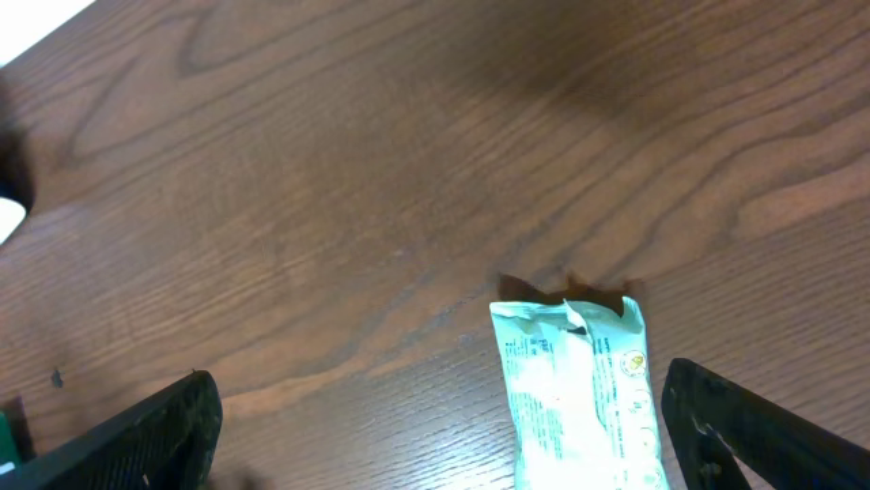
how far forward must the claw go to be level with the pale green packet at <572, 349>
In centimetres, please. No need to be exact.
Estimated 11 centimetres.
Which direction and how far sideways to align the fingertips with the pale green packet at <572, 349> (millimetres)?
Estimate: 70 millimetres right.
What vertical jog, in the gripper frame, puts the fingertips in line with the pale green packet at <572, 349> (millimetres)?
Shift 67 millimetres down.
